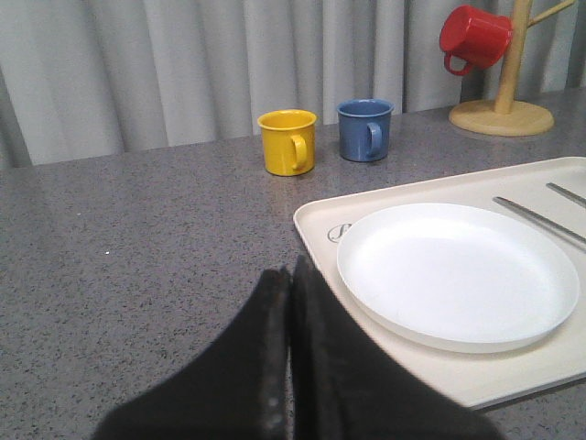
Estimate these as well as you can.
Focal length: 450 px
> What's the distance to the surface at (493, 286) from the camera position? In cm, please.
Looks like 36.7 cm.
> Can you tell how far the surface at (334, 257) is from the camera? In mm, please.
I'd say 418 mm.
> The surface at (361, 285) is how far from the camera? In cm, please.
That's 37.7 cm.
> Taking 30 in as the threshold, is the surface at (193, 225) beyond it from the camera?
no
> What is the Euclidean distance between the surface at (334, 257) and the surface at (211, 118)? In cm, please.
It comes to 38.3 cm.
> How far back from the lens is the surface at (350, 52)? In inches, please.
It's 28.8 in away.
